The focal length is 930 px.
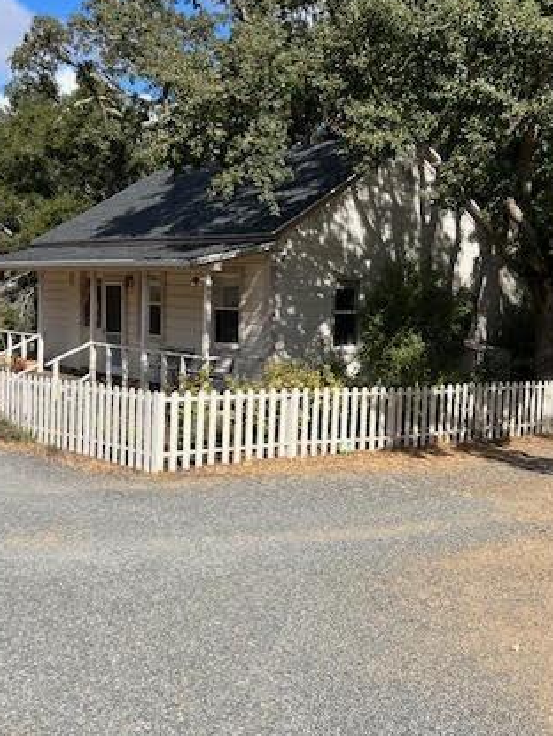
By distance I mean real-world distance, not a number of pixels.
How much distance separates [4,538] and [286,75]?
749 cm

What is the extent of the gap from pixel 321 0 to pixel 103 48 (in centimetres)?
1998

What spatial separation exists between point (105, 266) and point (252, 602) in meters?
13.7

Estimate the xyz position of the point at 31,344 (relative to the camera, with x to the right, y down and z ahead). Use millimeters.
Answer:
(-7408, -697, 28135)

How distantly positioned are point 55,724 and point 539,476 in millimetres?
9122

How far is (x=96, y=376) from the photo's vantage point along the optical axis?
74.2ft

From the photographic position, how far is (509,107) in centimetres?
1171

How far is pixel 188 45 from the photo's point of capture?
29757mm

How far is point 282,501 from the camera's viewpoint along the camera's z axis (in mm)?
10222

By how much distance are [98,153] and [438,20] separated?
87.5 ft

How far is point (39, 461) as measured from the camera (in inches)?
485

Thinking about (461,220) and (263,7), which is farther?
(461,220)

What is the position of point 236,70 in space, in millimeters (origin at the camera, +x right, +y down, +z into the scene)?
(-564, -4225, 13193)

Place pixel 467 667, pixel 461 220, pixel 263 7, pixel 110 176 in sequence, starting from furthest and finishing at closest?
pixel 110 176 > pixel 461 220 > pixel 263 7 > pixel 467 667

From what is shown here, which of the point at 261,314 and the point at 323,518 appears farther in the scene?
the point at 261,314

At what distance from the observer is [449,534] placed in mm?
8802

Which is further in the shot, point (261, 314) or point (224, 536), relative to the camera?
point (261, 314)

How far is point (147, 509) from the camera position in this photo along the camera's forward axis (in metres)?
9.64

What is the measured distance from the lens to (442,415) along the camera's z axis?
48.5 ft

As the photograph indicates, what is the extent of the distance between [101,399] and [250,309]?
6546 millimetres

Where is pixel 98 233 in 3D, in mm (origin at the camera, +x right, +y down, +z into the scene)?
(-4644, -3515, 24293)

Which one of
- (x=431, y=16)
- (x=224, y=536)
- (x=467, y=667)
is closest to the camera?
(x=467, y=667)

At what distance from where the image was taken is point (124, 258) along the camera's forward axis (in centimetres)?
1943
